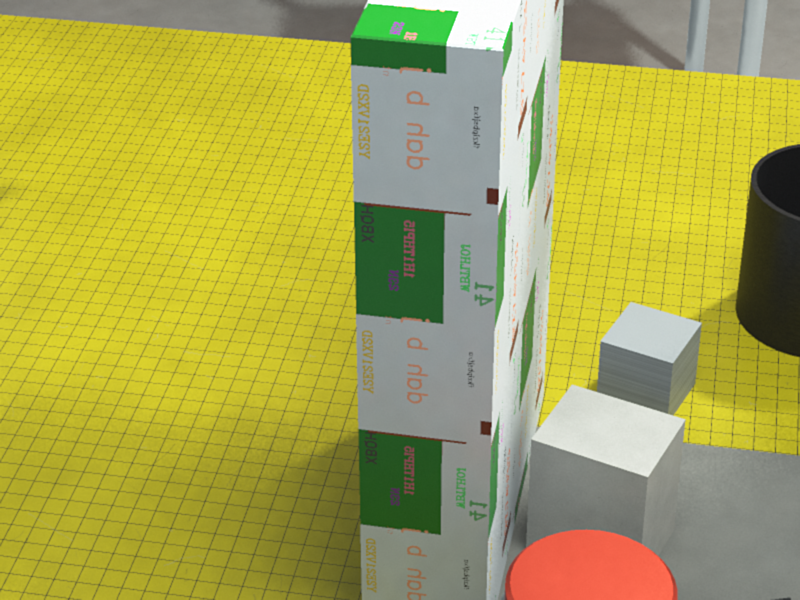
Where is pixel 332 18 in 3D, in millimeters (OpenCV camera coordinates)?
(-108, -452, 3036)

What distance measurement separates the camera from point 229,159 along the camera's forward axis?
122.9 cm

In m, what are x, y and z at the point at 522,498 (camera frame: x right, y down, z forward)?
(0.061, 0.100, 0.949)

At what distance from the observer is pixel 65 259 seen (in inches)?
44.62

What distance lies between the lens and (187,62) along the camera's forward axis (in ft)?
4.396

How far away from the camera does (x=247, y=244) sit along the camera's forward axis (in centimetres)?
114.6

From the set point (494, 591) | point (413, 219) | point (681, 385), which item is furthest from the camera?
point (681, 385)

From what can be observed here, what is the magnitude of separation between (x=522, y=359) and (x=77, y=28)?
0.626 m

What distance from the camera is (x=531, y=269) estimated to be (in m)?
0.874

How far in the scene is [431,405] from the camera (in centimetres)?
78.1

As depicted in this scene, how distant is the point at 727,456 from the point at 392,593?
0.221 metres

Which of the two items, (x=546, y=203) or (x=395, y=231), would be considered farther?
(x=546, y=203)

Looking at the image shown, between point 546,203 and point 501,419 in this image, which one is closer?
point 501,419

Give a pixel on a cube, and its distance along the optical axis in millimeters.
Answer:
(649,358), 984 millimeters

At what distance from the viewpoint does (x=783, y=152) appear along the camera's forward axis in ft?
3.495

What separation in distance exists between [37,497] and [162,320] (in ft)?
0.528

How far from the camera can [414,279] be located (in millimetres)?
747

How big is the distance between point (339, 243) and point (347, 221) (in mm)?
25
